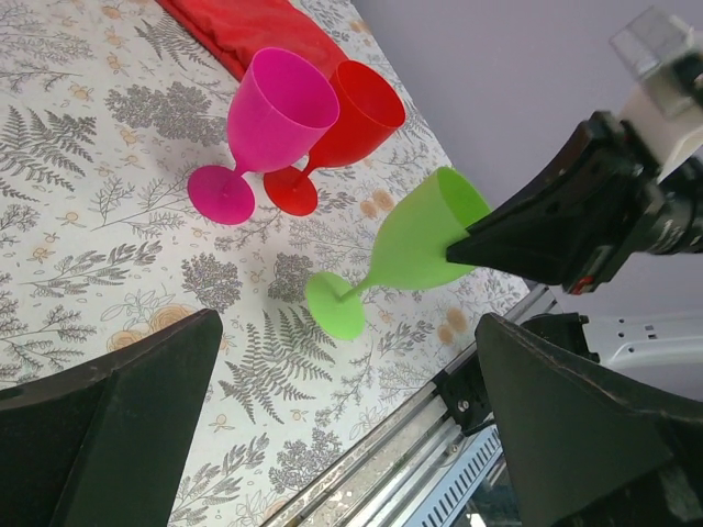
### Which is nearer to us in this shot, pixel (453, 343) or pixel (434, 491)?
[1] pixel (453, 343)
[2] pixel (434, 491)
[2]

### I'd like the distance from the camera to pixel (263, 78).
[1] 18.1 cm
[2] 8.8 cm
[3] 4.3 cm
[4] 37.1 cm
[4]

### Need depth of pixel (112, 453) from the camera.
[1] 12.8 cm
[2] 8.5 cm
[2]

### How far away from the viewer does pixel (179, 413) sit?
[1] 51.1 cm
[2] 24.5 cm
[3] 11.7 cm
[4] 106.7 cm
[3]

### Please report the distance between the lens and pixel (264, 144).
[1] 11.6 cm
[2] 61.4 cm
[3] 35.3 cm
[4] 20.3 cm
[3]

### Tell me how far it is between pixel (264, 144) and pixel (112, 453).
[1] 12.7 cm
[2] 30.4 cm
[3] 19.6 cm
[2]

### distance from camera to pixel (611, 127)?
[1] 16.8 cm
[2] 11.3 cm
[3] 7.6 cm
[4] 24.9 cm
[4]

